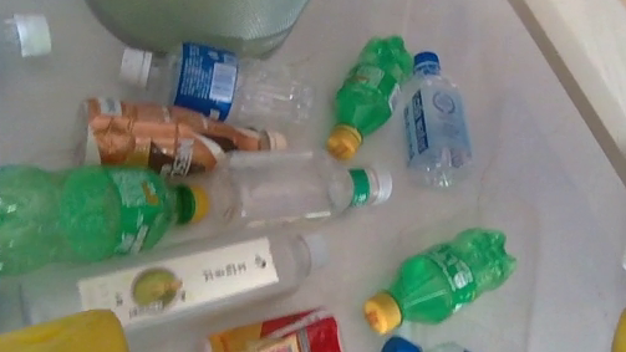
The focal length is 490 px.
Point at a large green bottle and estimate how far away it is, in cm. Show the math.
Pixel: (75, 214)
Edge pixels: (72, 168), (72, 263)
Span in the image = 263 − 168 = 95 px
Real span ≈ 5.6 cm
Depth = focal length × real span / span in the image = 490 × 5.6 / 95 = 28.9 cm
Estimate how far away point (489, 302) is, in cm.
49.5
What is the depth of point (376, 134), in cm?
53.4
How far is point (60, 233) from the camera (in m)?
0.28
